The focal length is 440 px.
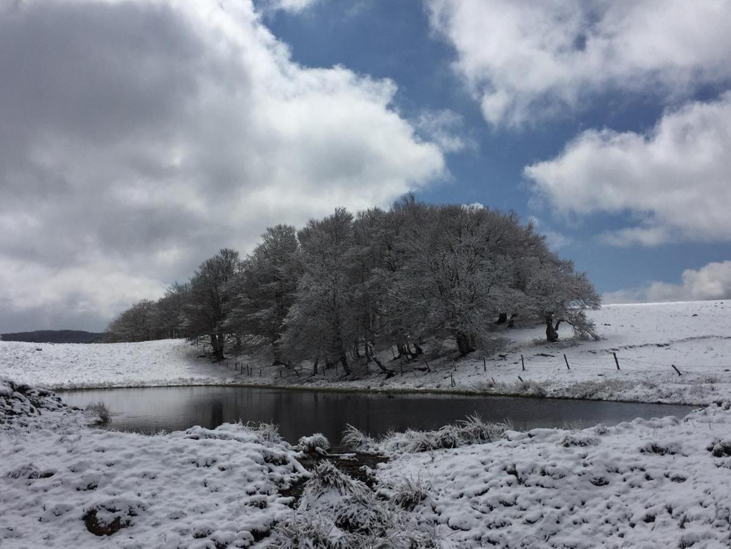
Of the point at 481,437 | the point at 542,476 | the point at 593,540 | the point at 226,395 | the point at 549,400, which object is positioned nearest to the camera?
the point at 593,540

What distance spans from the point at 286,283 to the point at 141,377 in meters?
18.9

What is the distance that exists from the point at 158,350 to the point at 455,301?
41785 millimetres

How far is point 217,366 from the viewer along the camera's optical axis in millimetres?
51875

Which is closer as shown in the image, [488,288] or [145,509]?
[145,509]

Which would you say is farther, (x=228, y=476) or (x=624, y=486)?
(x=228, y=476)

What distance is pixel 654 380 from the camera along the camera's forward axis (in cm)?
2041

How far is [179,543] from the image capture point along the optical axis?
6.59 meters

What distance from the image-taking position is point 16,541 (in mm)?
6559

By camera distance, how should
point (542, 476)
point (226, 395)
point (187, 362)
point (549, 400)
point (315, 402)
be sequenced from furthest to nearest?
point (187, 362) → point (226, 395) → point (315, 402) → point (549, 400) → point (542, 476)

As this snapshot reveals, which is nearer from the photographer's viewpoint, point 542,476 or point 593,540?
point 593,540

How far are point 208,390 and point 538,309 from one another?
2913 cm

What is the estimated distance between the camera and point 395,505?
25.1 ft

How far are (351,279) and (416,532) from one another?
1334 inches

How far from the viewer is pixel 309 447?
11.7 metres

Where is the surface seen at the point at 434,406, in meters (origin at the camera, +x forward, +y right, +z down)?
(21.20, 3.32, 6.40)

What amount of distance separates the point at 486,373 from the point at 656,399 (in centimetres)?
1223

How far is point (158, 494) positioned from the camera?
25.4ft

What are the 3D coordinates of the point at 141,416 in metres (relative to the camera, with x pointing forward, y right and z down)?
(21.53, -11.03, 6.98)

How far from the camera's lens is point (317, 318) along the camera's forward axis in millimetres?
37375

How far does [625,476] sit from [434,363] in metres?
29.0

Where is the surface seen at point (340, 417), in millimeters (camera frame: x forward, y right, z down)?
(19312, -1117, 6311)

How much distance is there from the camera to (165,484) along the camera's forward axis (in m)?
8.09
